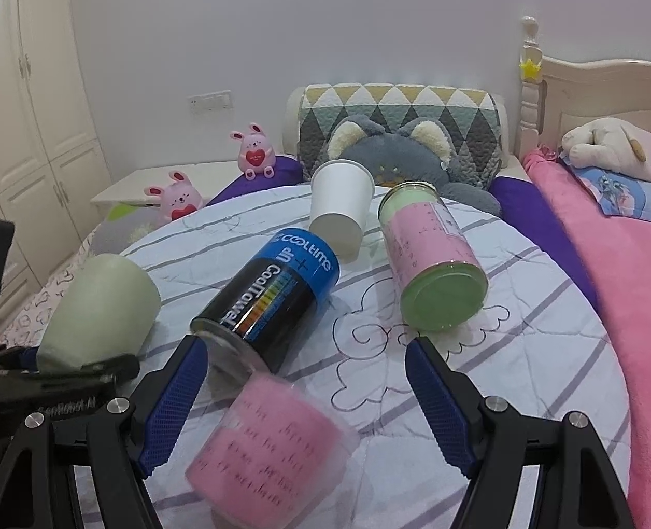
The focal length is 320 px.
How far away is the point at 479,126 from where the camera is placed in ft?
2.756

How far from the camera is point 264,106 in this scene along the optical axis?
3.888 ft

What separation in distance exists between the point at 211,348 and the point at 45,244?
73.49 inches

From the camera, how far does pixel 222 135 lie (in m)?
1.324

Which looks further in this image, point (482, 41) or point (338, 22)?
point (338, 22)

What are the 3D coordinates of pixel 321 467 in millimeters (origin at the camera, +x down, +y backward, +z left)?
(92, -124, 1)

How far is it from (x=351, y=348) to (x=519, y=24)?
1.178m

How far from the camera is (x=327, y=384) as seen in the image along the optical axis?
0.663 ft

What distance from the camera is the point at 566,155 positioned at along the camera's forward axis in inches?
31.45

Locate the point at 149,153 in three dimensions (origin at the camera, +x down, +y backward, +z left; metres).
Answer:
(-0.608, -1.490, 0.962)

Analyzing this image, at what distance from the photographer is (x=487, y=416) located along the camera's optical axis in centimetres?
7.1

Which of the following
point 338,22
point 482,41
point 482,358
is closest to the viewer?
point 482,358

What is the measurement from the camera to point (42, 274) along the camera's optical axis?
1286 millimetres

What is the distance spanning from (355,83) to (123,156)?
55.56 inches

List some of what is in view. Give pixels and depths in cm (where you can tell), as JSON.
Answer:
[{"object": "blue can", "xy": [269, 305], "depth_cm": 19.2}, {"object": "white paper cup", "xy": [342, 209], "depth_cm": 29.3}, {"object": "pink-and-green container", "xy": [433, 261], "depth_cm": 20.0}, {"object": "pink-wrapped clear cup", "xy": [267, 453]}]

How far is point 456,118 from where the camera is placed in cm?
85.8

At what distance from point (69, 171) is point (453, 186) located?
1.944m

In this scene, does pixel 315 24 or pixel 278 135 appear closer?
pixel 315 24
